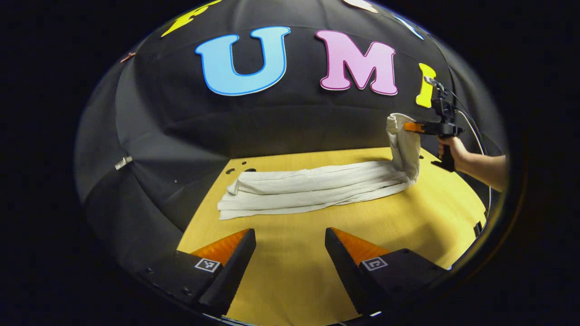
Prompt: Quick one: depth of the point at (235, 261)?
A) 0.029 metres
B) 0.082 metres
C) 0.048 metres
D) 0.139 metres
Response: B) 0.082 metres

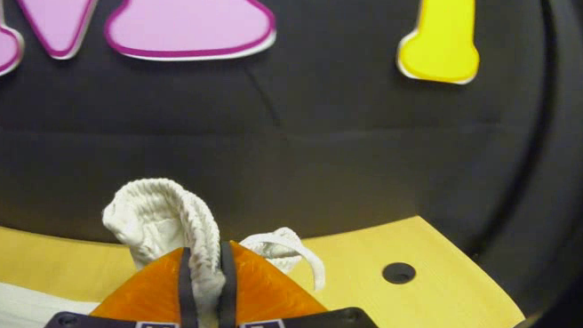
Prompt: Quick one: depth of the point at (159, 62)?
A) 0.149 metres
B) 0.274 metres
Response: B) 0.274 metres

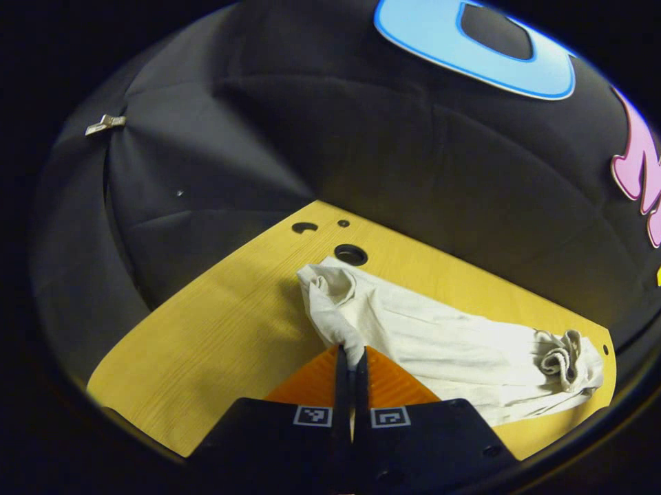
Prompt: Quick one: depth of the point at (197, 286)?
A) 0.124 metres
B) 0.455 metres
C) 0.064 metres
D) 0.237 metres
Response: D) 0.237 metres

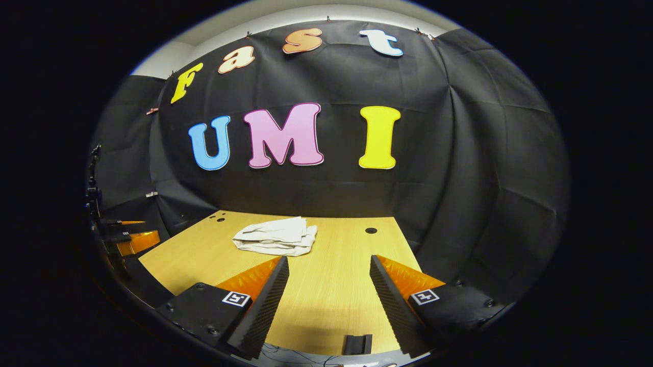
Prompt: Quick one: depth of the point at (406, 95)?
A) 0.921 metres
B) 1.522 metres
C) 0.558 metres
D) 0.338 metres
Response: C) 0.558 metres

